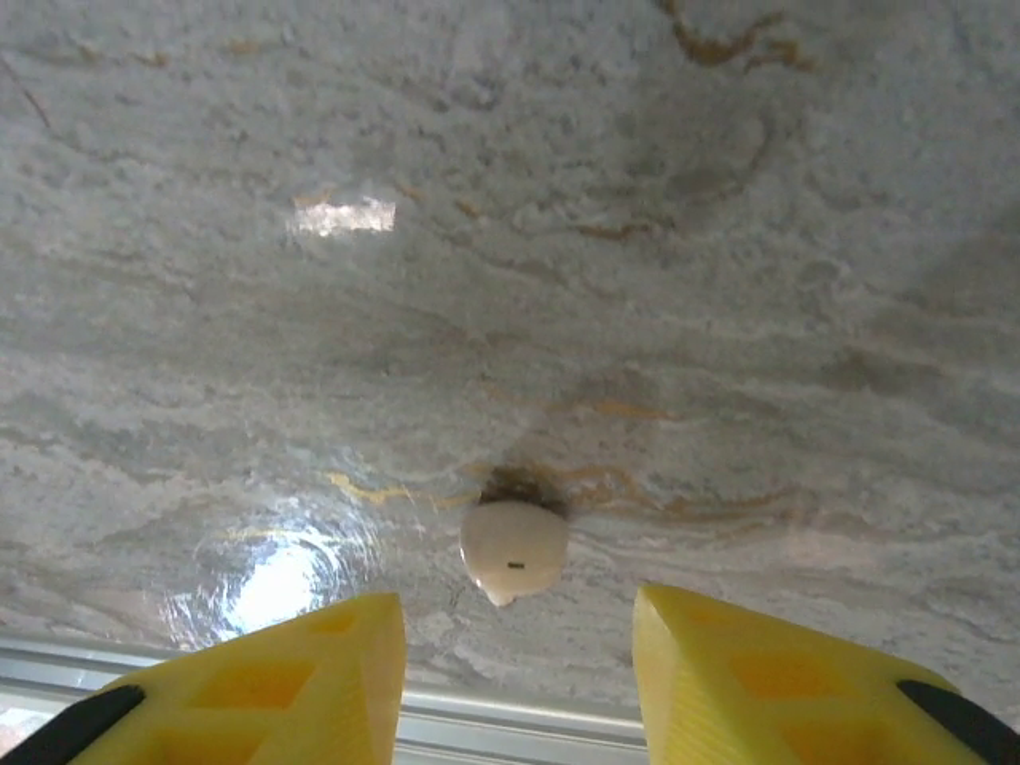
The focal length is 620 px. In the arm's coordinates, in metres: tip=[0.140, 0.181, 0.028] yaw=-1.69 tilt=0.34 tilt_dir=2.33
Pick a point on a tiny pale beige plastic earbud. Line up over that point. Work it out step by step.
Tiny pale beige plastic earbud: pixel (513, 550)
Going straight down, the gripper lands at: (531, 562)
Error right in the picture ≈ -0.003 m
Error up in the picture ≈ 0.002 m
Picture right, in the arm's axes = (cos(yaw), sin(yaw)) = (cos(-1.69), sin(-1.69)) = (-0.119, -0.993)
Picture up, in the arm's axes = (-sin(yaw), cos(yaw)) = (0.993, -0.119)
Move = error right · picture right + error up · picture up = -0.003 · (-0.119, -0.993) + 0.002 · (0.993, -0.119) = (0.002, 0.003) m
New position = tip + move = (0.140, 0.181) + (0.002, 0.003) = (0.142, 0.184) m
Distance to move = √(0.002² + 0.003²) = 0.004 m
Lined up to begin with (within 0.02 m)? 0.004 < 0.02, so yes
